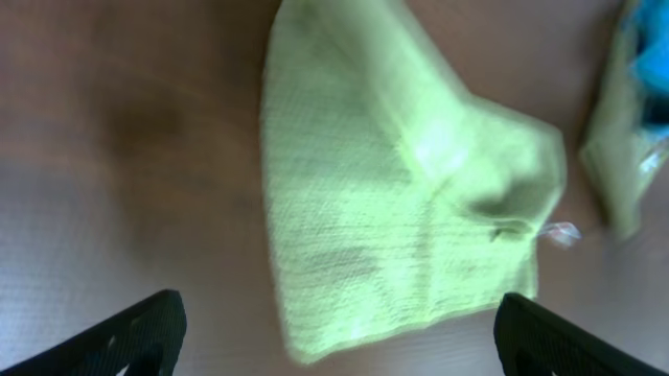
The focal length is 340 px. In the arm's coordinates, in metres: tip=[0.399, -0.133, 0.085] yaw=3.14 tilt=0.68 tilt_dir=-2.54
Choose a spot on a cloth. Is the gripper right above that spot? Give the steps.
Cloth: at (414, 172)
Where the gripper would land: (231, 240)
Offset right in the image ≈ 0.127 m
Offset up in the image ≈ 0.033 m
Image right, in the arm's axes = (cos(yaw), sin(yaw)) = (cos(3.14), sin(3.14)) = (-1.000, 0.002)
Image up, in the arm's axes = (-sin(yaw), cos(yaw)) = (-0.002, -1.000)
Move = offset right × image right + offset up × image up = 0.127 × (-1.000, 0.002) + 0.033 × (-0.002, -1.000) = (-0.127, -0.033) m
Target = tip + move = (0.399, -0.133) + (-0.127, -0.033) = (0.272, -0.166) m
Distance to move = √((-0.127)² + (-0.033)²) = 0.131 m
Lined up (within 0.02 m)? 0.131 ≥ 0.02, so no
